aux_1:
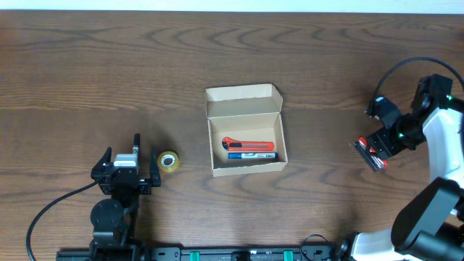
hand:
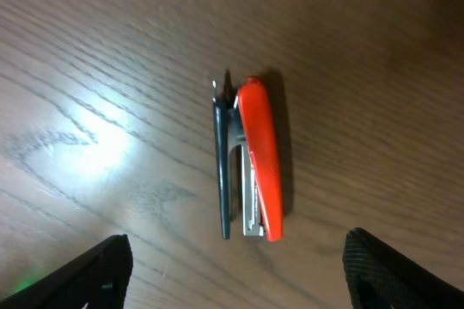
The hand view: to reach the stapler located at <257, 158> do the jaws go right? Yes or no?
Yes
